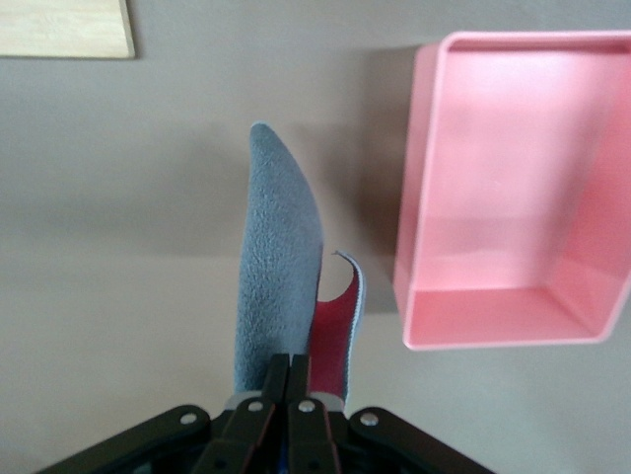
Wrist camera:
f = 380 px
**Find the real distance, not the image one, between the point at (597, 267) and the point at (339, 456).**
47.4 centimeters

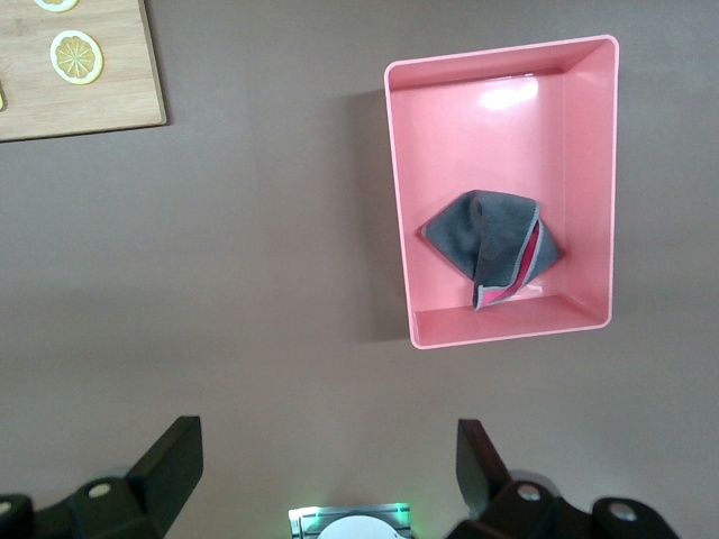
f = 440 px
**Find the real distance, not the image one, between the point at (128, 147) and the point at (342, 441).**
51.5 centimeters

